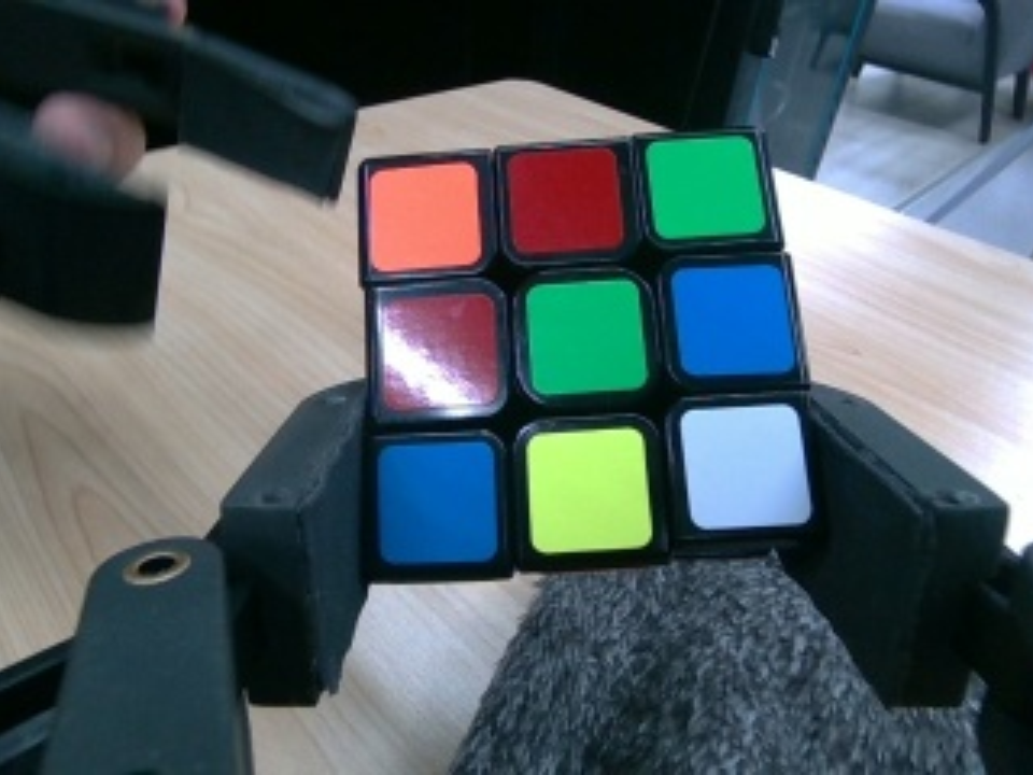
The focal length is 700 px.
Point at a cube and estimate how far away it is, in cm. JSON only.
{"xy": [582, 340], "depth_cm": 8.3}
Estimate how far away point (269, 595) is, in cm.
6.7
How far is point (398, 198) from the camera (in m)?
0.094
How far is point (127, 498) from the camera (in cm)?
22.5
